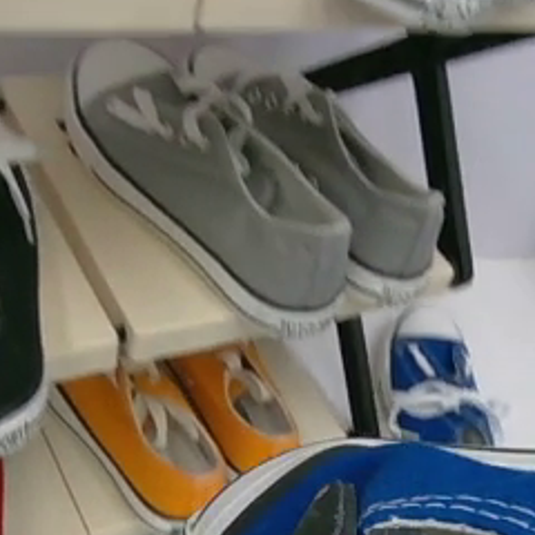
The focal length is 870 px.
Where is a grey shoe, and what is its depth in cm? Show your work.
Location: (161, 137)
Opposite edges: (163, 232), (255, 135)
Size in pixels = sqrt((255 - 163)^2 + (232 - 135)^2) = 134 px
Real size: about 7.7 cm
Depth = focal length * real size / size in pixels = 870 * 7.7 / 134 = 50.0 cm
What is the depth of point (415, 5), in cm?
33.7
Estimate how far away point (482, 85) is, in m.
0.817
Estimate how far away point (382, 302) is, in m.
0.535
